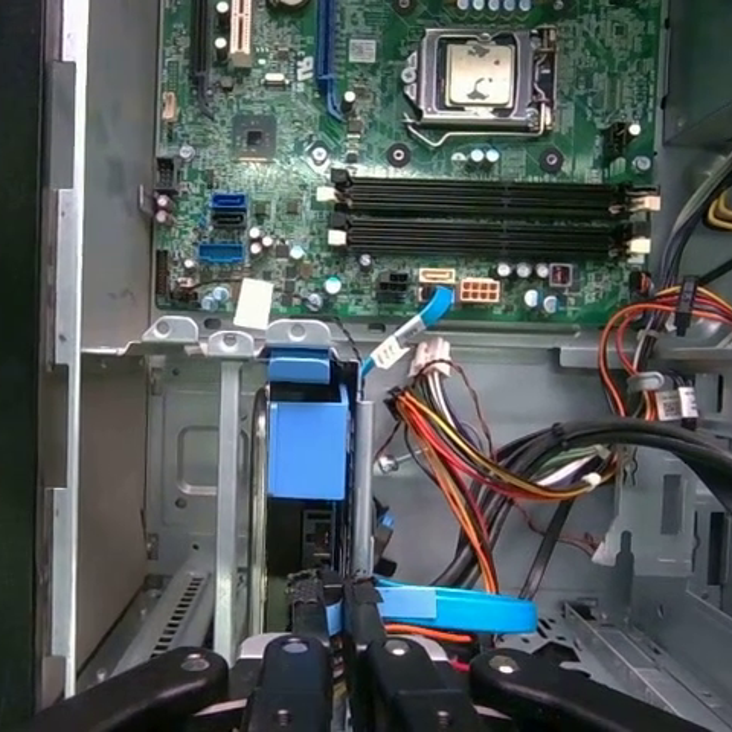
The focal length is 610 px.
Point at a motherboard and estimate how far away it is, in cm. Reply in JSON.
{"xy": [363, 156], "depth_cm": 30.5}
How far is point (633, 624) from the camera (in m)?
0.306
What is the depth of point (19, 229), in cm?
15.0
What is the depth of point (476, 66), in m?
0.297
